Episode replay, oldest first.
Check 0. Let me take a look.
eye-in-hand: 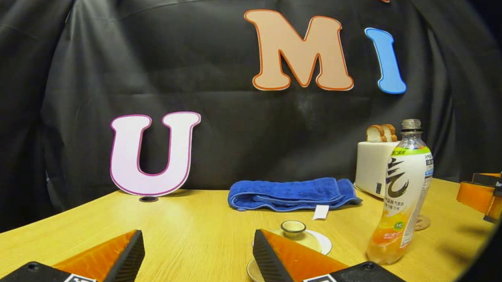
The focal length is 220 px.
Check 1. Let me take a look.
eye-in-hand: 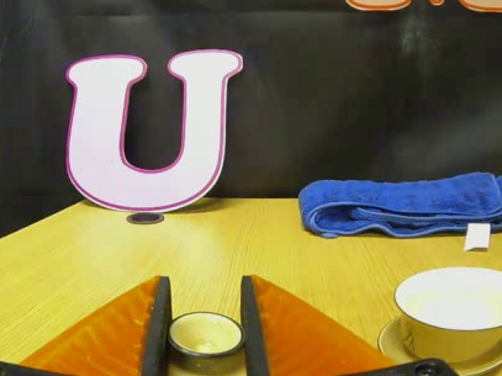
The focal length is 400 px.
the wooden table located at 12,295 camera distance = 28.3 centimeters.
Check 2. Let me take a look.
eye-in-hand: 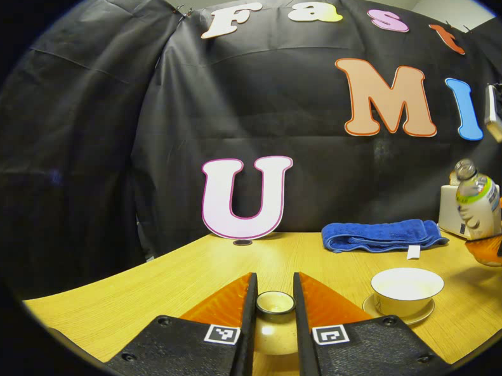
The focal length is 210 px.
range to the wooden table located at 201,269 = 34.7 centimeters.
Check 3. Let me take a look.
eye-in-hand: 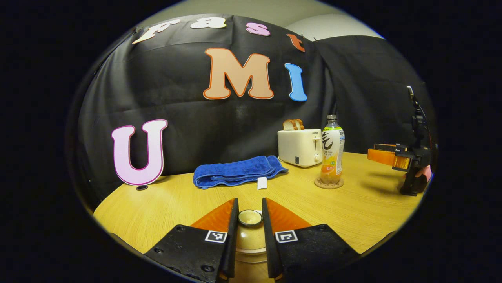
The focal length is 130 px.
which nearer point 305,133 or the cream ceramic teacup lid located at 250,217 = The cream ceramic teacup lid located at 250,217.
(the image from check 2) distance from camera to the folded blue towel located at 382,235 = 42.5 centimeters.
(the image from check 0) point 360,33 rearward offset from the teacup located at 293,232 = 51.6 centimeters.
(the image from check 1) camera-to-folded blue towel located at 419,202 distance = 50.6 centimeters.
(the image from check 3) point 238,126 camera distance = 58.1 centimeters.
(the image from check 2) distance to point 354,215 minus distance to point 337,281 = 31.5 centimeters.
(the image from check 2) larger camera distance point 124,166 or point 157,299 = Point 124,166.
